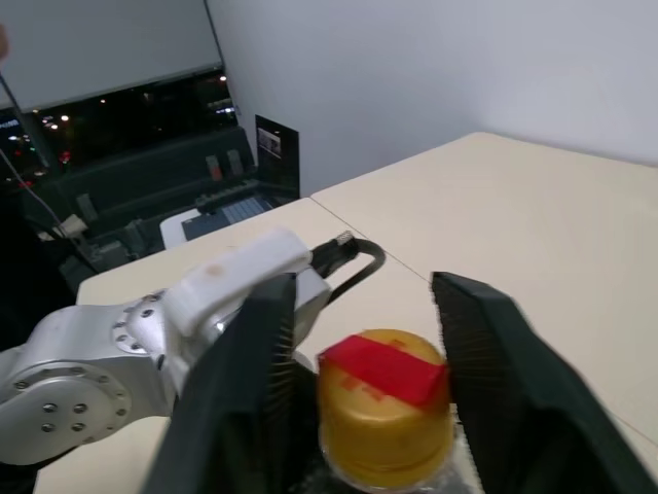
<question>How far apart, point to point, are the surface at (363, 395) and the surface at (302, 280)? Measure in millimetres. Roughly is fine. Leave out the unit.</question>
<answer>52</answer>
<question>If I'm looking through this camera, how far away is the yellow-orange cap at (386, 421)? Measure in millimetres. Roughly is fine. Leave out the unit.</question>
<answer>78</answer>
<question>How do the surface at (61, 355) and the surface at (362, 461) compare, which is closer to the camera?</question>
<answer>surface at (362, 461)</answer>
<question>Next: the surface at (548, 134) or the surface at (36, 397), which is closer to the camera?</question>
<answer>surface at (36, 397)</answer>
<question>Range to the surface at (319, 400)? Measure in millimetres. Roughly is fine. Leave out the unit.</question>
<answer>91</answer>
<question>What distance separates the surface at (61, 355) from the yellow-orange cap at (386, 421)? Measure in millimetres. Roughly is fine. Leave out the unit.</question>
<answer>167</answer>
